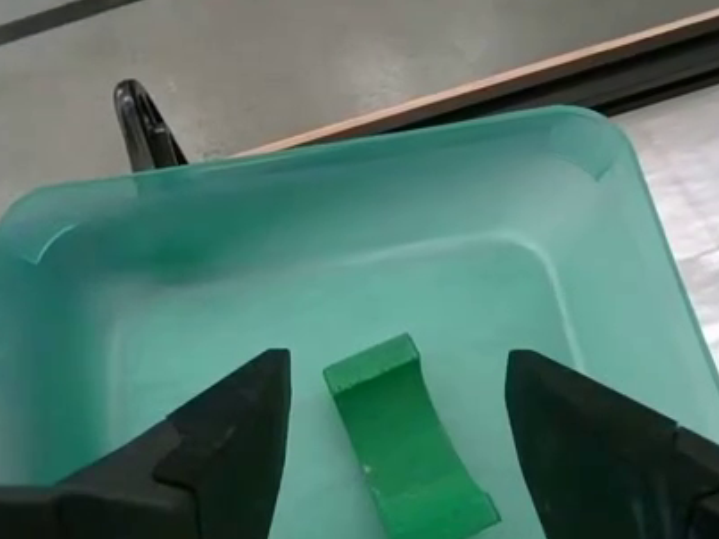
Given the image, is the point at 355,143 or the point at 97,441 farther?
the point at 97,441

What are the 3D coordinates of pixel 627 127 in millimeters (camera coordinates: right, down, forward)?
(110, -59, 245)

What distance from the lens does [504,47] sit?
1309 millimetres

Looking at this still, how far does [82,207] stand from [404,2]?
54.87 inches

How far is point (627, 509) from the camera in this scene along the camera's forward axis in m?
0.068

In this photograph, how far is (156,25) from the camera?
1441 millimetres

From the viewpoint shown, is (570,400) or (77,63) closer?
(570,400)

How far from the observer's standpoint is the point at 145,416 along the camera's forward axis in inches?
8.17

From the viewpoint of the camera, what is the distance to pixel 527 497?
0.629 ft

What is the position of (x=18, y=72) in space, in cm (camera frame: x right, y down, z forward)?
(-86.7, -50.2, 142.0)

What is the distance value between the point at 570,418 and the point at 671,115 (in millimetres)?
211

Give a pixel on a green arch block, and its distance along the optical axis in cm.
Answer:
(404, 452), 18.1 cm

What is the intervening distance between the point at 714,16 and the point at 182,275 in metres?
0.241

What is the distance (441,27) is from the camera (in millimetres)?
1370

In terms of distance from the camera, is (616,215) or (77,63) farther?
(77,63)

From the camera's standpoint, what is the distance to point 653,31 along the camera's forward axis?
253 mm

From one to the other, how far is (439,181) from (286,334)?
3.14 inches

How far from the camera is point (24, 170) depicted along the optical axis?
1.303 m
